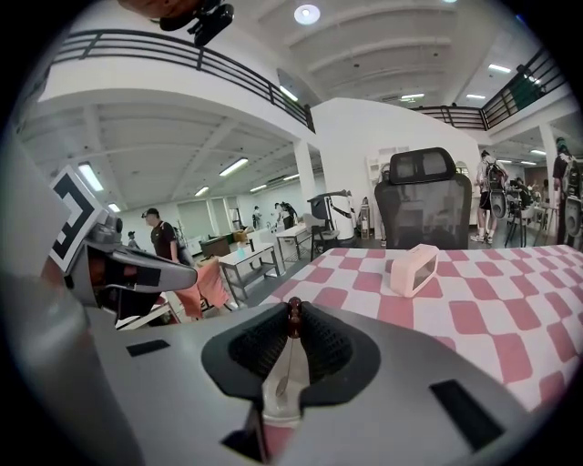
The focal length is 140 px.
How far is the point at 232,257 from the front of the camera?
1.757m

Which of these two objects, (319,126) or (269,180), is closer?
(319,126)

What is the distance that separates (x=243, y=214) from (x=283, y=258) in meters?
3.559

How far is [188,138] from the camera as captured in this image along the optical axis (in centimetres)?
184.2

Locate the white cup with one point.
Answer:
(284, 406)

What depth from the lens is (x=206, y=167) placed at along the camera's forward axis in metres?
3.258

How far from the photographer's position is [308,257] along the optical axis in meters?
2.681

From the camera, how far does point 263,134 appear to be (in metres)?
2.567

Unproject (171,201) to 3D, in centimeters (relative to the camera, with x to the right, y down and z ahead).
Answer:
(-525.6, -142.2, 465.9)

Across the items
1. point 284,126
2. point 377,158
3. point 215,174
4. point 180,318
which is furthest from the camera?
point 215,174

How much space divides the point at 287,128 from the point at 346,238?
7.662 ft

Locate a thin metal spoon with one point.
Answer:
[294, 319]

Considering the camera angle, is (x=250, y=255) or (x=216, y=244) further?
(x=216, y=244)

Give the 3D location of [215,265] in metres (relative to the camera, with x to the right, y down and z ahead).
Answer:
(-0.929, 0.358, 1.468)

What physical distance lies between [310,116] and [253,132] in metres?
2.097

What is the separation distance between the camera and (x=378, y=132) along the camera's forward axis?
8.061 ft

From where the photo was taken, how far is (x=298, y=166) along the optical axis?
2.879m

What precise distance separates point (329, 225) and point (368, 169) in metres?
1.740

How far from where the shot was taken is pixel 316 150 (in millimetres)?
3372
